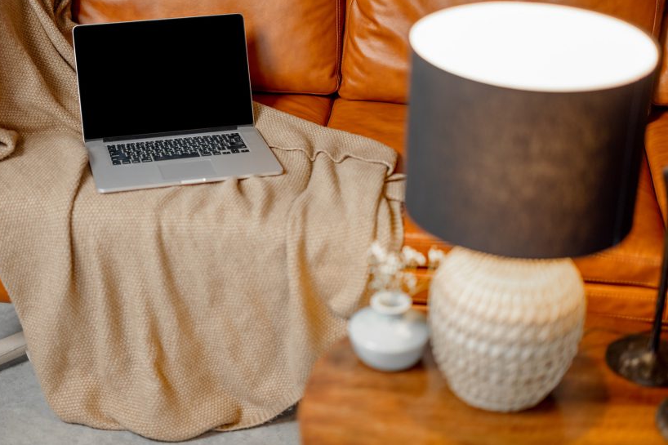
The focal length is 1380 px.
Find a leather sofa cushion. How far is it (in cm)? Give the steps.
Position in the image: (592, 267)
Edges: (331, 119), (660, 262)
Size in pixels = √((660 − 331)² + (262 − 119)²) = 359 px
True size ≈ 58.2 cm
Depth = focal length × true size / size in pixels = 1380 × 58.2 / 359 = 223.7 cm
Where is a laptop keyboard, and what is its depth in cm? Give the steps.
Position in the image: (176, 148)
Edges: (108, 152), (243, 141)
Size in pixels = √((243 − 108)² + (152 − 141)²) = 135 px
True size ≈ 24.2 cm
Depth = focal length × true size / size in pixels = 1380 × 24.2 / 135 = 247.4 cm
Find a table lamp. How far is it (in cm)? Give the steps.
Position in the image: (520, 179)
Edges: (496, 410), (540, 5)
Size in pixels = √((540 − 496)² + (410 − 5)²) = 407 px
True size ≈ 51.2 cm
Depth = focal length × true size / size in pixels = 1380 × 51.2 / 407 = 173.6 cm
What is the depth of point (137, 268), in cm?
229.7
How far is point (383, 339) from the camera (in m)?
1.908
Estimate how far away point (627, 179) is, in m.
1.692
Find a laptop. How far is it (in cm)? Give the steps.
Position in the image: (168, 102)
Edges: (76, 57), (282, 169)
Size in pixels = √((282 − 76)² + (169 − 57)²) = 234 px
True size ≈ 42.4 cm
Depth = focal length × true size / size in pixels = 1380 × 42.4 / 234 = 250.1 cm
